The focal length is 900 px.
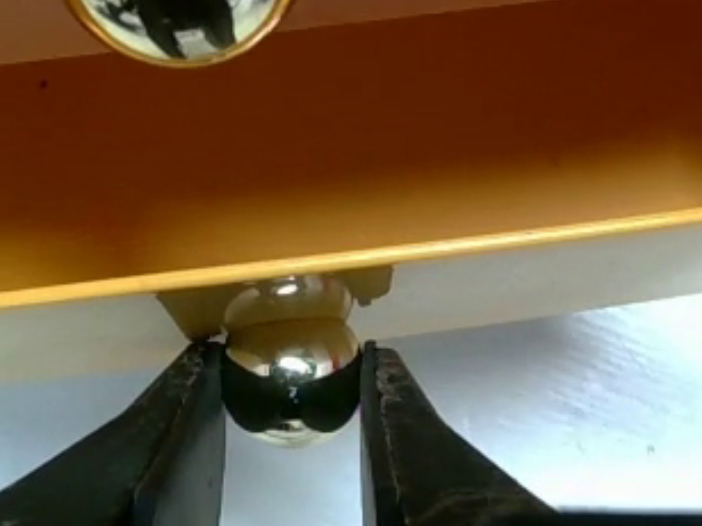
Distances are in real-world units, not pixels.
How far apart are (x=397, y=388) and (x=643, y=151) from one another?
0.103 meters

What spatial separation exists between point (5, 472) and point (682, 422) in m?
0.206

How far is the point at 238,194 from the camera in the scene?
0.200 m

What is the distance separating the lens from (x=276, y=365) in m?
0.128

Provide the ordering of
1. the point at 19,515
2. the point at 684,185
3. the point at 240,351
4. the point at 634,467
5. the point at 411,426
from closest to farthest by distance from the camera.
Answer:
the point at 19,515
the point at 411,426
the point at 240,351
the point at 684,185
the point at 634,467

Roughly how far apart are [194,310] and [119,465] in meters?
0.042

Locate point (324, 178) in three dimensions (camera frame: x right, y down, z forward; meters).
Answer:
(-0.006, -0.019, 0.200)

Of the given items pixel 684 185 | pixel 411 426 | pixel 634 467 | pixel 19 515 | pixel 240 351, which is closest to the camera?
pixel 19 515

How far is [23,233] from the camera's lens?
0.201 m

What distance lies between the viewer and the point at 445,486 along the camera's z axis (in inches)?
3.45

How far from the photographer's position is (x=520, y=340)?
0.276 m

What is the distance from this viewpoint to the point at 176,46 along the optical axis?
77 millimetres

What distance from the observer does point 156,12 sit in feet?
0.241

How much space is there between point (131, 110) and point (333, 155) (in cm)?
4.8

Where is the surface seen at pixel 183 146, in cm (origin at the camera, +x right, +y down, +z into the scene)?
(-3.8, -2.6, 20.2)

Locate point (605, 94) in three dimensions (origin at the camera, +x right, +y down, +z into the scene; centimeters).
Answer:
(5.6, -3.7, 19.9)

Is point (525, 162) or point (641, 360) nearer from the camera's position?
point (525, 162)

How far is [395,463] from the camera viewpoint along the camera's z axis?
0.306 ft

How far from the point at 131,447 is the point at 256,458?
0.579ft

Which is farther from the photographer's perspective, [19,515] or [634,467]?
[634,467]

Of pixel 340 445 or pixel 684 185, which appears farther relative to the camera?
pixel 340 445

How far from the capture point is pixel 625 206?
0.196 meters

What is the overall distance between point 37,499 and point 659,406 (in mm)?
228
